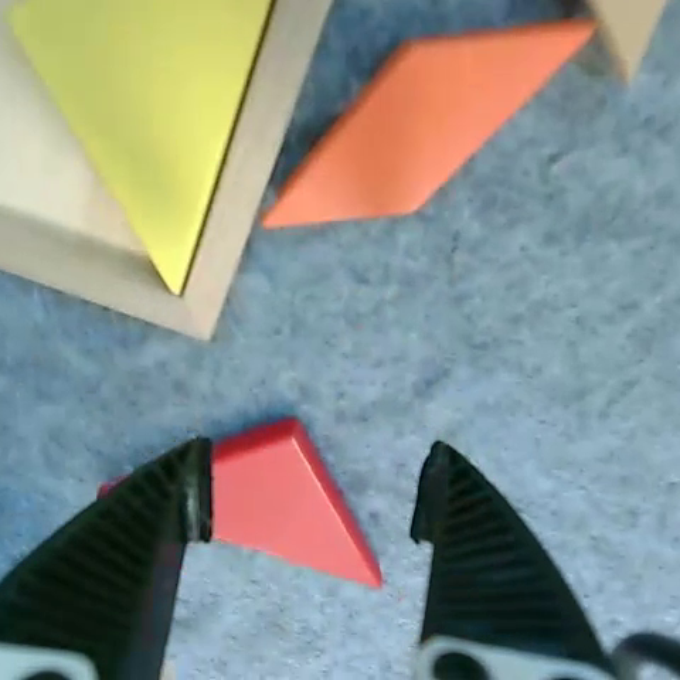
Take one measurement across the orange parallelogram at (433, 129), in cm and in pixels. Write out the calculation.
Actual span ≈ 2.6 cm
Edges: (377, 72), (465, 161)
Span in the image = √((465 - 377)² + (161 - 72)²) = 125 px
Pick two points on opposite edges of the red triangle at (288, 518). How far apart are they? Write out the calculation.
Actual span ≈ 3.6 cm
Edges: (239, 545), (339, 491)
Span in the image = √((339 - 239)² + (545 - 491)²) = 114 px
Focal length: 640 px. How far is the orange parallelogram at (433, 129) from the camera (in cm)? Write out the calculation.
Distance = focal length × actual span / span in the image = 640 × 2.6 / 125 = 13.3 cm
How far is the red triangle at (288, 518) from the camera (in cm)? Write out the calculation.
Distance = focal length × actual span / span in the image = 640 × 3.6 / 114 = 20.2 cm
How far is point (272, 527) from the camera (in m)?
0.20
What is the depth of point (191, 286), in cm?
15.6
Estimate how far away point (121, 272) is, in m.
0.16
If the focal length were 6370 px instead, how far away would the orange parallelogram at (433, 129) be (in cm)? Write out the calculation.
Distance = focal length × actual span / span in the image = 6370 × 2.6 / 125 = 132.5 cm
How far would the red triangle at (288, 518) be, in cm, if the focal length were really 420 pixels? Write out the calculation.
Distance = focal length × actual span / span in the image = 420 × 3.6 / 114 = 13.3 cm
